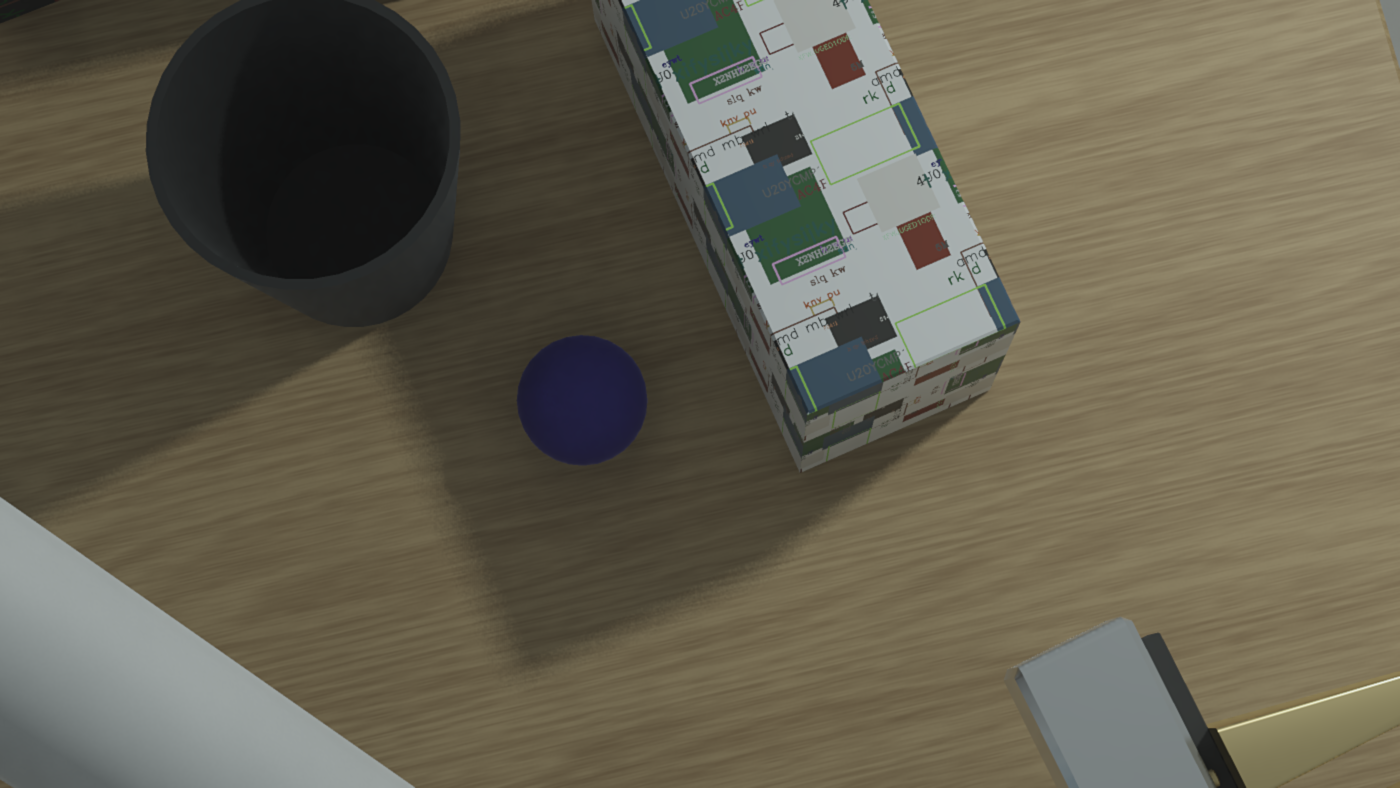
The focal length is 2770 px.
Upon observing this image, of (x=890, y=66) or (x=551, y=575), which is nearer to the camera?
(x=890, y=66)

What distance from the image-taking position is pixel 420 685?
850 mm

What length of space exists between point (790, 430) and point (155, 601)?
0.669 feet

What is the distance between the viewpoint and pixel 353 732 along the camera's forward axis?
33.36 inches

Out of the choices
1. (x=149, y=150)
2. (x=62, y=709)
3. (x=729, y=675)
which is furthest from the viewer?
(x=729, y=675)

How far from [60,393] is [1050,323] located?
311 mm

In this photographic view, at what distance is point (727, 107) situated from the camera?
78.0 centimetres

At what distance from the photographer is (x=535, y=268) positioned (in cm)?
87.4

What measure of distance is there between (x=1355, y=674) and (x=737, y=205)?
0.805 feet

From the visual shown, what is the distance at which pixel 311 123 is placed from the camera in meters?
0.858

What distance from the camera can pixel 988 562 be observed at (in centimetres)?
85.4

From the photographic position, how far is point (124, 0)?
894 millimetres

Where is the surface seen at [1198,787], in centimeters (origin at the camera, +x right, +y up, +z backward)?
(13.0, -10.2, -72.1)

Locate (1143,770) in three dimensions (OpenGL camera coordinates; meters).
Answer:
(0.116, -0.098, -0.722)

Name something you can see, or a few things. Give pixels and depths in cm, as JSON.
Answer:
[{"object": "ball", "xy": [582, 400], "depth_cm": 82.6}]

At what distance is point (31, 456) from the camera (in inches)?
34.07

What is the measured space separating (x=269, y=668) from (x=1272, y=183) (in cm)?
34.9

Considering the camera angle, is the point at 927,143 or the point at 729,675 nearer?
the point at 927,143
